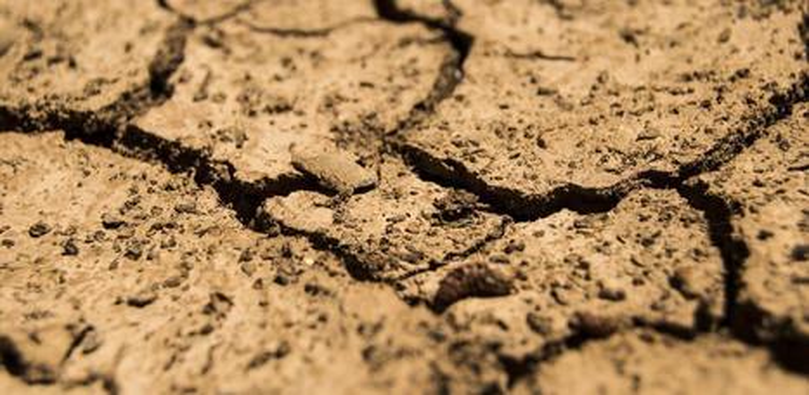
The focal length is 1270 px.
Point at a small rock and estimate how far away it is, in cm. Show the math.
Location: (335, 170)
Edges: (293, 158), (375, 184)
Span in the image = √((375 - 293)² + (184 - 158)²) = 86 px
True span ≈ 2.3 cm
Distance = focal length × true span / span in the image = 1270 × 2.3 / 86 = 34.0 cm
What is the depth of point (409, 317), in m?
0.30
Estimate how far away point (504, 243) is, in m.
0.32
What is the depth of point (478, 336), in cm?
28.9
